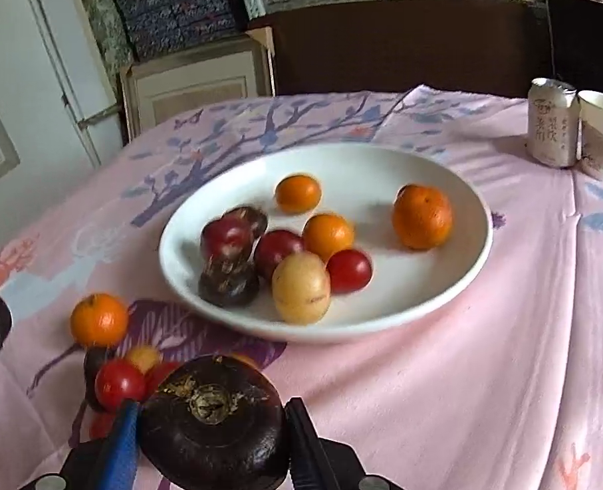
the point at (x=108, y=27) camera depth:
139.3 cm
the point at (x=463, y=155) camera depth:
44.0 cm
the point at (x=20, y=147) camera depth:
116.2 cm
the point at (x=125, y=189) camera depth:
50.9 cm
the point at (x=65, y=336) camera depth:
29.2 cm
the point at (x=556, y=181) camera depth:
37.5 cm
